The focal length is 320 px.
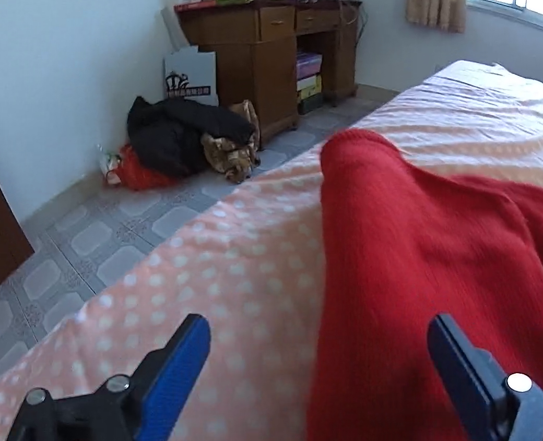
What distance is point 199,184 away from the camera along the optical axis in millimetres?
1390

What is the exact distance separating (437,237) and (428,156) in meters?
0.17

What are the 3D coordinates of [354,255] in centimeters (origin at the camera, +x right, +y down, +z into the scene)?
(3.9, 1.6, 14.5)

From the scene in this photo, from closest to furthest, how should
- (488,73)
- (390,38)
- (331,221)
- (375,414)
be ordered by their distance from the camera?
(375,414)
(331,221)
(488,73)
(390,38)

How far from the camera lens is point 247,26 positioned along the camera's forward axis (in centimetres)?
125.7

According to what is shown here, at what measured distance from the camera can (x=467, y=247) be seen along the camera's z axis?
0.525 ft

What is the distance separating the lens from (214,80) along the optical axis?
4.895 feet

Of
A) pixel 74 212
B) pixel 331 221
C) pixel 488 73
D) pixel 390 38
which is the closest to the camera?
pixel 331 221

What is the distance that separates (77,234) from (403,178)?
1377 mm

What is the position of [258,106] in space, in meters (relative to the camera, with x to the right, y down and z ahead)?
(-0.072, -0.552, 1.484)

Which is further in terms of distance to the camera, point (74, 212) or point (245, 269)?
point (74, 212)

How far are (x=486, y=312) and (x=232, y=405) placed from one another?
5.23 inches

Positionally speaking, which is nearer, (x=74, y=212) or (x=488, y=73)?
(x=488, y=73)

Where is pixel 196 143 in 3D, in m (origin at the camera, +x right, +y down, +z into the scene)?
(-0.340, -0.341, 1.381)

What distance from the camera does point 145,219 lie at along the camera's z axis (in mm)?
1233

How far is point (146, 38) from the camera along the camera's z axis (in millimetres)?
1359

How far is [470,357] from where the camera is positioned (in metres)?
0.07

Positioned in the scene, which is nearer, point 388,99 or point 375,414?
point 375,414

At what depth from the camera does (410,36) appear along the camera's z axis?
1728 mm

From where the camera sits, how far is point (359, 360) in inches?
4.27

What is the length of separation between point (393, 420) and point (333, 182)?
0.474 feet

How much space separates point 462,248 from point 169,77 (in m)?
1.70

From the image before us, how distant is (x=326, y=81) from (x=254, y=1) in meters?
0.89
